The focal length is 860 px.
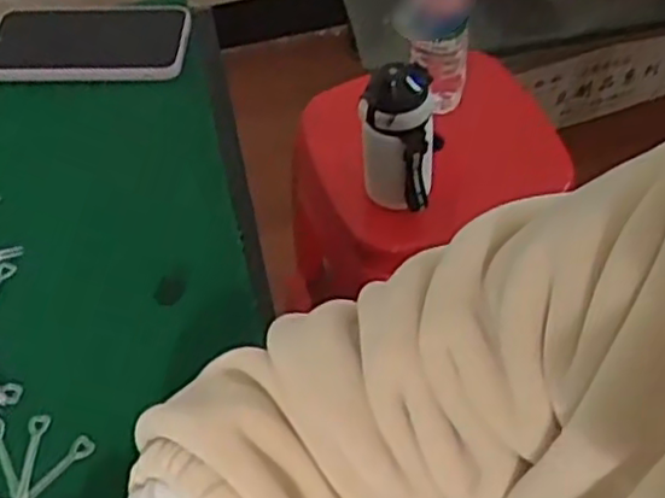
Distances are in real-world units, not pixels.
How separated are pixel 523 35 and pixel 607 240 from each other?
36.10 inches

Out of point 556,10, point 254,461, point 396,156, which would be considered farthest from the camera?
point 556,10

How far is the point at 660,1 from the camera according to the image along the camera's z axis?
1.191 meters

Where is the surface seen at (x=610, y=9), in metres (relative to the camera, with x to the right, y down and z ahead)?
(0.380, -0.329, 1.175)

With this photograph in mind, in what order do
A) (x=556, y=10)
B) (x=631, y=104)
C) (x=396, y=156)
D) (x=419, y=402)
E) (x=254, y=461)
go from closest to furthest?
(x=419, y=402) → (x=254, y=461) → (x=396, y=156) → (x=556, y=10) → (x=631, y=104)

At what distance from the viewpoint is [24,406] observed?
0.505m

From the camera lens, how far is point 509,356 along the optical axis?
1.036ft

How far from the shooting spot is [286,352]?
41.4 centimetres

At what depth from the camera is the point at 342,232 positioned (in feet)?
3.395

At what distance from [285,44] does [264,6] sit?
0.083m

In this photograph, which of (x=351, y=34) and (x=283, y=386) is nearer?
(x=283, y=386)

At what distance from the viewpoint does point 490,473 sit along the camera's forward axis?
339mm

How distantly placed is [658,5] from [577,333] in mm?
1046

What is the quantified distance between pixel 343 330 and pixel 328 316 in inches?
0.65

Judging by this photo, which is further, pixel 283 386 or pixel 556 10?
pixel 556 10

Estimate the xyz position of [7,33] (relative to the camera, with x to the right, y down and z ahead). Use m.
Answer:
(-0.263, -0.175, 0.699)

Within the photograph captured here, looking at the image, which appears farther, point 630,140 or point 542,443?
point 630,140

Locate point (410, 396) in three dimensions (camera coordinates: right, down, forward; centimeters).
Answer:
(3.2, 6.0, 35.0)

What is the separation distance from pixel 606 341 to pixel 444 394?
81 mm

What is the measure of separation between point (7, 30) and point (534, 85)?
923mm

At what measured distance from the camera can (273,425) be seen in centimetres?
39.0

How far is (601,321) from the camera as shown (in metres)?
0.279

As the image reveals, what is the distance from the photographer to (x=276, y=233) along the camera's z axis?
4.420 feet
